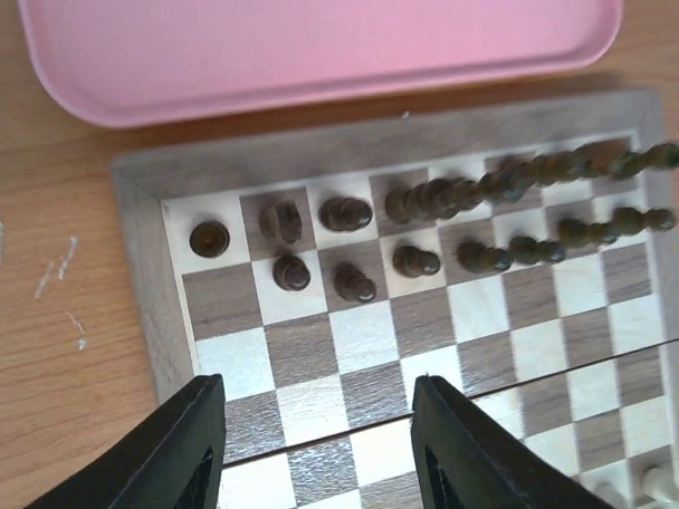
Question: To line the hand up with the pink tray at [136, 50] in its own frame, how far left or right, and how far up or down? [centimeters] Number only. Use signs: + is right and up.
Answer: [-8.8, 6.9]

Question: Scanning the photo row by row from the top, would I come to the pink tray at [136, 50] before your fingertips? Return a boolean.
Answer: true

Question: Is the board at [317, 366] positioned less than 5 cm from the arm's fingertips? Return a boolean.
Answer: false

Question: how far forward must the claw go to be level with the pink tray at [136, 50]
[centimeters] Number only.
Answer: 15.3

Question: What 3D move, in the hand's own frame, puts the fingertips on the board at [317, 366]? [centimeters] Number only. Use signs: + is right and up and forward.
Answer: [-0.1, -6.6, 8.9]

